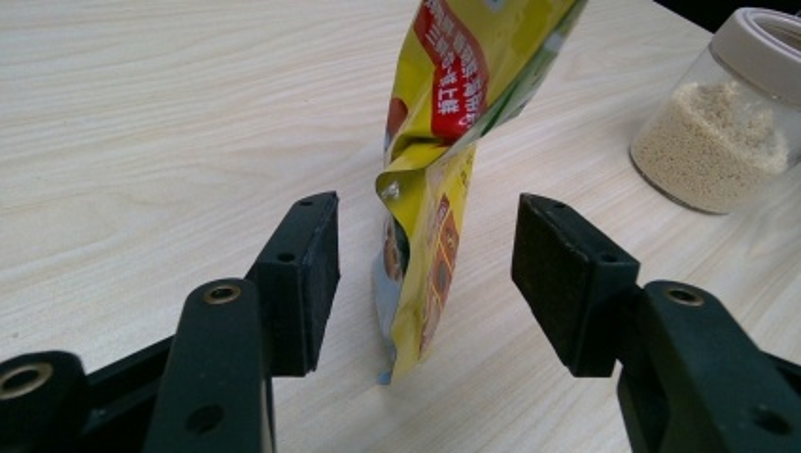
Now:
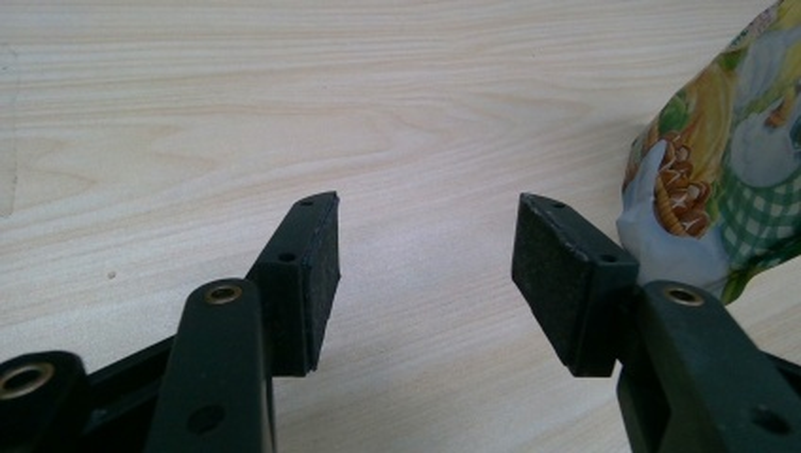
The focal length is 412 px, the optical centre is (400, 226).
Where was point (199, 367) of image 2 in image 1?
on the gripper
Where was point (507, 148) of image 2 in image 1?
[257, 206]
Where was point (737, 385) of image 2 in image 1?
on the gripper
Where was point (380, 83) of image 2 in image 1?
[114, 162]
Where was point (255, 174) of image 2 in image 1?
out of view
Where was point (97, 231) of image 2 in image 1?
out of view
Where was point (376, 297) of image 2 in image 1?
hidden
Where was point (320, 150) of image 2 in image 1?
[16, 254]
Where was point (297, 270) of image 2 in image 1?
on the gripper
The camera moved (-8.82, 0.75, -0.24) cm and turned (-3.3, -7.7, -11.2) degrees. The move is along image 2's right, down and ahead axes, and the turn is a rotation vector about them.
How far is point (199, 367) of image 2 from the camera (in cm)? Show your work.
Same point in image 1: it moves with the camera, so can't triangulate
Depth ≈ 5.7 cm
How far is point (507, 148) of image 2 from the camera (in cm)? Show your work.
Same point in image 1: (257, 206)
Lens distortion: small
With the camera's turn undone = (257, 206) rotated by (3.3, 7.7, 11.2) degrees = (324, 162)
Parallax in x = 324 - 507 = -183 px
Pixels from centre = 324 - 400 = -76 px
Depth = (focal length × move right - pixels from centre × move ahead) / parallax = (412 × (-8.82) - (-76) × (-0.24)) / (-183) = (-3633.84 - 18.24) / (-183) = -3652.08 / (-183) = 20.0 cm
